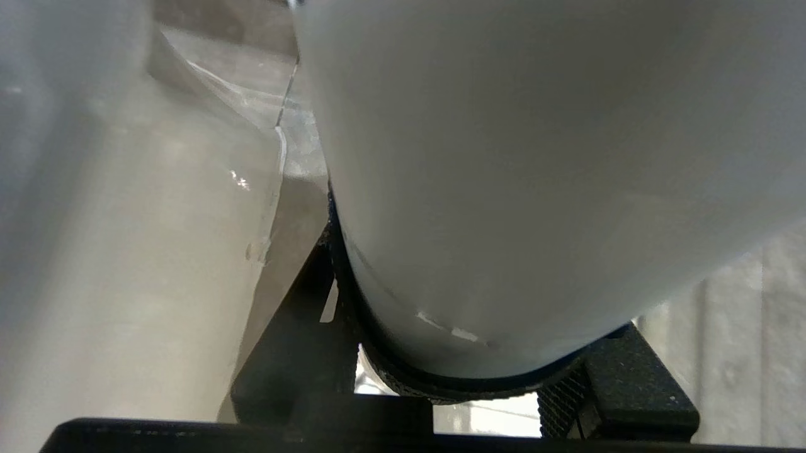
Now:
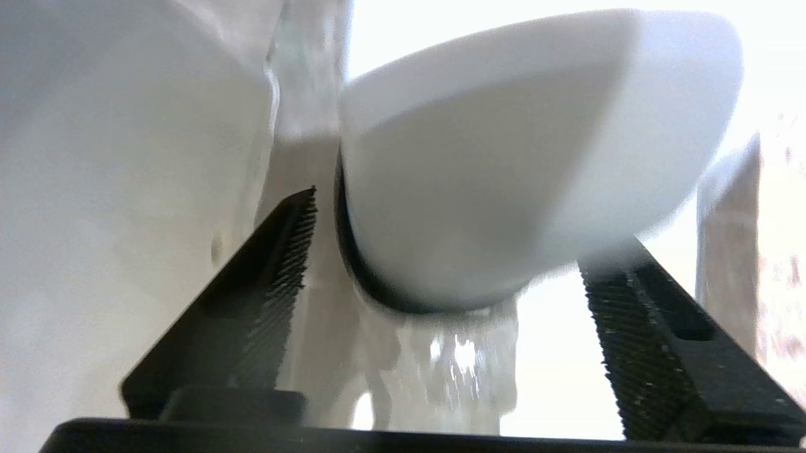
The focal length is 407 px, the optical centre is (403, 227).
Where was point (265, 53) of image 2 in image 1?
[276, 117]
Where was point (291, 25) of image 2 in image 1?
[294, 96]
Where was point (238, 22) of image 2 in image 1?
[256, 95]
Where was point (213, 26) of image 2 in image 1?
[239, 98]
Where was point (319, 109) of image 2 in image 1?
[314, 156]
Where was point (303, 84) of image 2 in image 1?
[303, 139]
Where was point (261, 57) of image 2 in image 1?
[273, 120]
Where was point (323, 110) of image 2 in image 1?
[317, 157]
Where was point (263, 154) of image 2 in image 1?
[275, 188]
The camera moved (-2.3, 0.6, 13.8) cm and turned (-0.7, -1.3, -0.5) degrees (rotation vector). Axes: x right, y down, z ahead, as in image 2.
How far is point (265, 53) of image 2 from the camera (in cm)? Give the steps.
Same point in image 1: (276, 117)
Lens distortion: small
With the camera's turn undone = (276, 117) rotated by (0.7, 1.3, 0.5) degrees = (287, 111)
Parallax in y = 111 - 53 = 58 px
Pixels from centre = 111 - 227 = -116 px
Depth = (focal length × move down - pixels from centre × move ahead) / parallax = (407 × 0.6 - (-116) × 13.8) / 58 = (244.2 - (-1600.8)) / 58 = 1845 / 58 = 31.8 cm
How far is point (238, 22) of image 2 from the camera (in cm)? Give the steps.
Same point in image 1: (256, 95)
Lens distortion: small
With the camera's turn undone = (256, 95) rotated by (0.7, 1.3, 0.5) degrees = (267, 89)
Parallax in y = 89 - 22 = 67 px
Pixels from centre = 89 - 227 = -138 px
Depth = (focal length × move down - pixels from centre × move ahead) / parallax = (407 × 0.6 - (-138) × 13.8) / 67 = (244.2 - (-1904.4)) / 67 = 2148.6 / 67 = 32.1 cm
